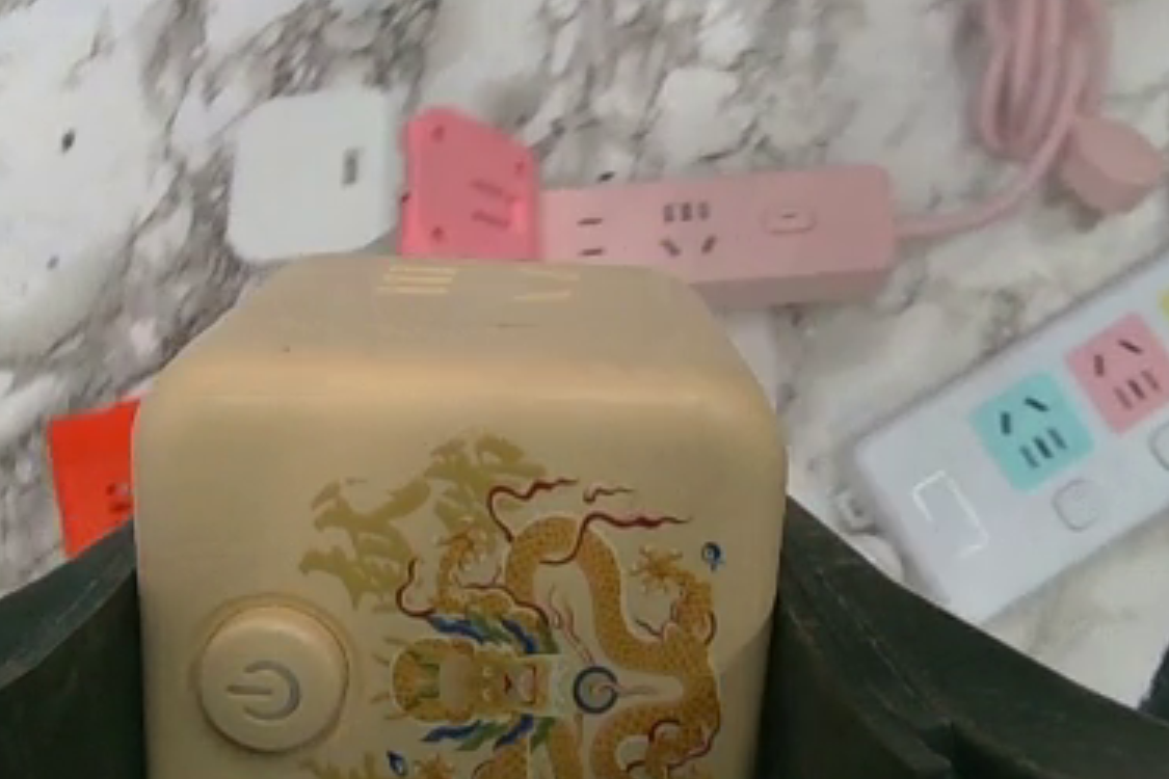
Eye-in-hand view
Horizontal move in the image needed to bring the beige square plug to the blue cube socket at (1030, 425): right.
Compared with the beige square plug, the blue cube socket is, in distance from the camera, farther.
